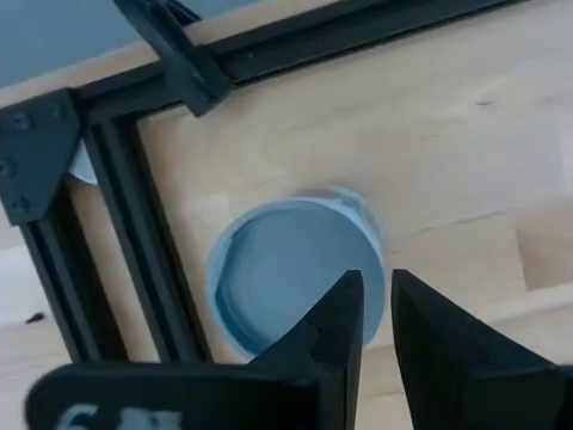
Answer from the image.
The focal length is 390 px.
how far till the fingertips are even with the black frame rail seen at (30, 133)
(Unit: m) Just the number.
0.101

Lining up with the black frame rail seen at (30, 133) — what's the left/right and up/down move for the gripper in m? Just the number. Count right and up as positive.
(-0.167, 0.030)

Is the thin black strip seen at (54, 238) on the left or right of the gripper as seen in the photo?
left

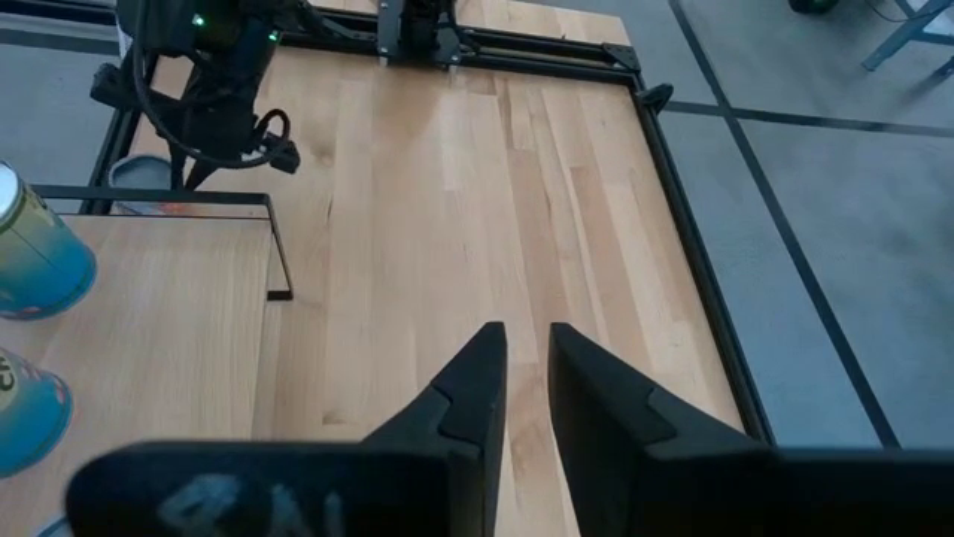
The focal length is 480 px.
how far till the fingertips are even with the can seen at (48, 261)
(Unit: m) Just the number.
0.187

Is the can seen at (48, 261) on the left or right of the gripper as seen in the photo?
left

